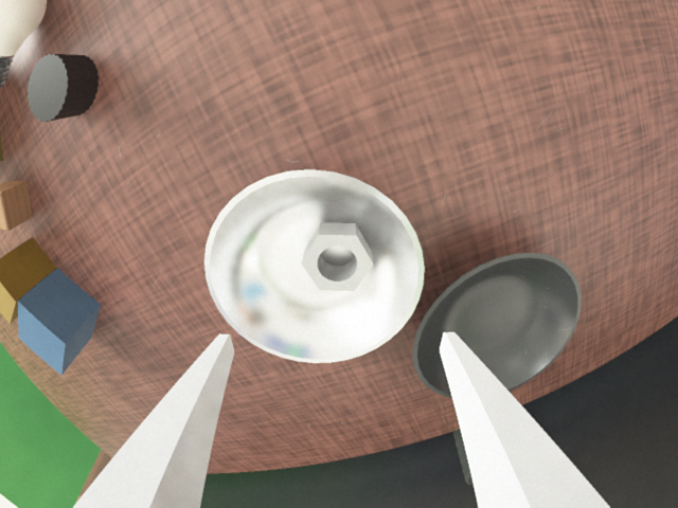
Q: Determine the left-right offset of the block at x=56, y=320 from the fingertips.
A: For the block at x=56, y=320: 20.2 centimeters left.
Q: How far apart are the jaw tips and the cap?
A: It's 19.1 centimeters.
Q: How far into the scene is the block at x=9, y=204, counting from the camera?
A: Maybe 14.7 centimeters.
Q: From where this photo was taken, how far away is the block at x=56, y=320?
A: The block at x=56, y=320 sits about 16.9 centimeters away.
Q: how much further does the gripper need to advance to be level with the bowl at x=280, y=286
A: 8.6 centimeters ahead.
